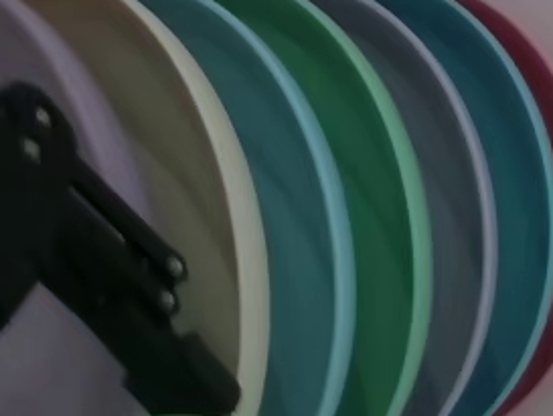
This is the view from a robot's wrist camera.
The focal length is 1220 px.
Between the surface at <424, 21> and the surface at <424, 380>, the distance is 13.2cm.
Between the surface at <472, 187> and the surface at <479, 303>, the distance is 3.8cm.
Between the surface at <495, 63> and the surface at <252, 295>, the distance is 15.2cm.
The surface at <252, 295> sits 32.5cm from the camera.
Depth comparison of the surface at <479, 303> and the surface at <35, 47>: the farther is the surface at <479, 303>.
